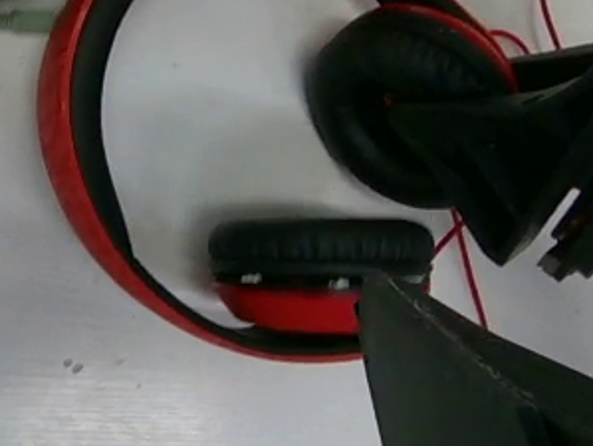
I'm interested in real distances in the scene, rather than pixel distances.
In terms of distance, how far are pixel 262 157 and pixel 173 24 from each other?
0.072 meters

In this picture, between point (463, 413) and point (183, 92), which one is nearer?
point (463, 413)

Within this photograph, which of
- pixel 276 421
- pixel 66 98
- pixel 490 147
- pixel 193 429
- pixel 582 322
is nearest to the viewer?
pixel 66 98

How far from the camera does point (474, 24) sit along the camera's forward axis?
0.338 metres

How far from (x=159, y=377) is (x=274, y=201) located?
0.094 m

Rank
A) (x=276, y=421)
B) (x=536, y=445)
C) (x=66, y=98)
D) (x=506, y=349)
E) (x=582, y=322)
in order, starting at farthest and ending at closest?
(x=582, y=322), (x=276, y=421), (x=66, y=98), (x=506, y=349), (x=536, y=445)

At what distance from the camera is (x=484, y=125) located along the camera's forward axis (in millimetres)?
290

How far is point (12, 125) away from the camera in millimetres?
282

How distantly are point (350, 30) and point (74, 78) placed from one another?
0.386 feet

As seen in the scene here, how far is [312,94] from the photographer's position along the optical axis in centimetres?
34.3

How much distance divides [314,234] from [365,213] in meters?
0.092

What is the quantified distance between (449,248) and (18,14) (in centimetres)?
25.2

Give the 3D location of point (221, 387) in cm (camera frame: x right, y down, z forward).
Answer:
(-3.5, 7.5, 35.8)

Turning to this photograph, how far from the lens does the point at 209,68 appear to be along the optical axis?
1.068ft

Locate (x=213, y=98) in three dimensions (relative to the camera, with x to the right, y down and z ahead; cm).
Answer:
(-3.6, -5.3, 32.9)

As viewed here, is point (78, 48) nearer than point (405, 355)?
No

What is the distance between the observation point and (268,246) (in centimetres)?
29.9

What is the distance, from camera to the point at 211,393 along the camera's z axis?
356 millimetres

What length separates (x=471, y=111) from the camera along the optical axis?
0.958 feet

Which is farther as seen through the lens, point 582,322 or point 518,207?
point 582,322

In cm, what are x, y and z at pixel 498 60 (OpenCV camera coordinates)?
(7.5, -6.2, 30.6)

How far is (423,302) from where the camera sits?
12.6 cm

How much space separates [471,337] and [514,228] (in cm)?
20.5
